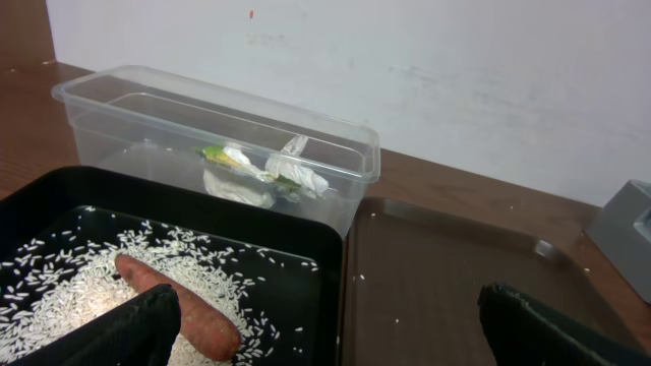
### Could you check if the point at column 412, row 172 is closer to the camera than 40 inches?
yes

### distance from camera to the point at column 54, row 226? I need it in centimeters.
It's roughly 29.3 centimeters from the lens.

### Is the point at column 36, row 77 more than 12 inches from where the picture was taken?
yes

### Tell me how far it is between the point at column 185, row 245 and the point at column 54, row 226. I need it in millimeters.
114 millimeters

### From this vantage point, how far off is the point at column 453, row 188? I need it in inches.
It's about 21.9 inches away.

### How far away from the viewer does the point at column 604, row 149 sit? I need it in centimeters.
Looks like 58.8 centimeters.

